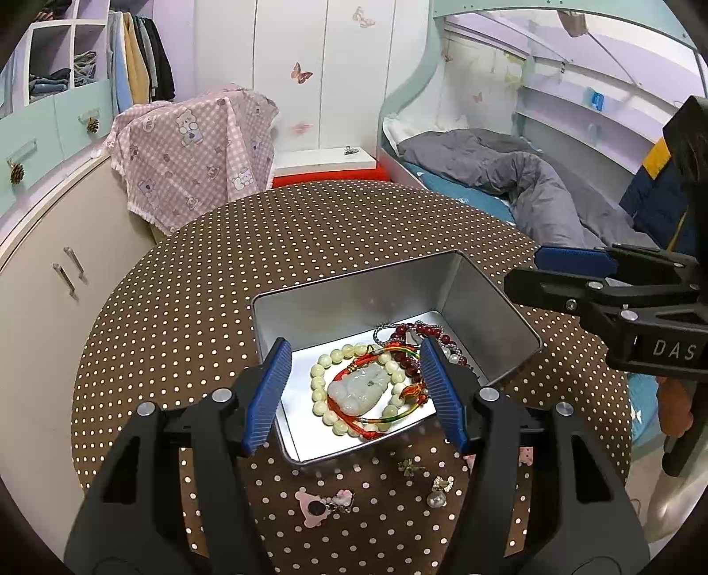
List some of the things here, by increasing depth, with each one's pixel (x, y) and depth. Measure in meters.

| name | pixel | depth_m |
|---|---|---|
| pearl earring | [436, 499] | 0.113 |
| gray metal box | [447, 289] | 0.202 |
| gray blanket | [551, 204] | 0.699 |
| pink checkered cloth | [178, 163] | 0.734 |

